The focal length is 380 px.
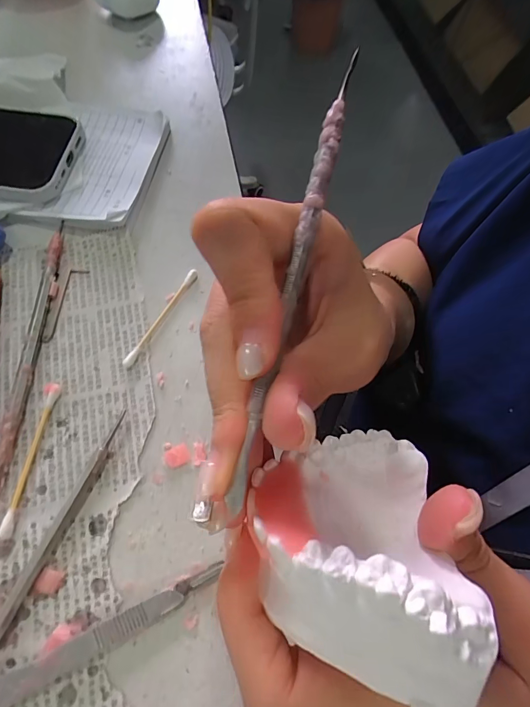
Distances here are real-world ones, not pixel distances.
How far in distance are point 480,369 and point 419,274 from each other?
111 millimetres

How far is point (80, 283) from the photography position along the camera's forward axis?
23.1cm

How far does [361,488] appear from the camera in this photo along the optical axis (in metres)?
0.130

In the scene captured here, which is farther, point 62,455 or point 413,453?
point 62,455

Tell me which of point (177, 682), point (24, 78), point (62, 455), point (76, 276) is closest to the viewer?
point (177, 682)

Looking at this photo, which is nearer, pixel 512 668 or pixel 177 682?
pixel 512 668

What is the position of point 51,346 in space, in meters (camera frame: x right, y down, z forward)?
(-0.119, -0.004, 0.214)

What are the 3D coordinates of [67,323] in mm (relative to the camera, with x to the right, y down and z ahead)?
(-114, -17, 220)

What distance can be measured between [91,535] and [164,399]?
0.070 meters

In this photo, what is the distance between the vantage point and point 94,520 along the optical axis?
0.179 metres

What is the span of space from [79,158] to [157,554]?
25.5 cm

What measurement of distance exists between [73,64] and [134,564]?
382 millimetres

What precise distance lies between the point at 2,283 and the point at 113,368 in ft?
0.296

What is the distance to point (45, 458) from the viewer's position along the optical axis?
0.190 meters

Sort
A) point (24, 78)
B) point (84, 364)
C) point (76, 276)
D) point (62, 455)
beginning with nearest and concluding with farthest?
point (62, 455) → point (84, 364) → point (76, 276) → point (24, 78)

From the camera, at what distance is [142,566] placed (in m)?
0.174

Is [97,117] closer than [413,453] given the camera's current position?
No

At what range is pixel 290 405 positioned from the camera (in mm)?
99

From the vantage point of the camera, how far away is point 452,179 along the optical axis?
0.349 m

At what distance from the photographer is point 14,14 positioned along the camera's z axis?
0.364 m

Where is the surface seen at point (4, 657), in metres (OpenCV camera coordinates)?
(-0.107, 0.125, 0.157)

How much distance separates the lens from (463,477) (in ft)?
0.755

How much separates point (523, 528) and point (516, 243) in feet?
0.543
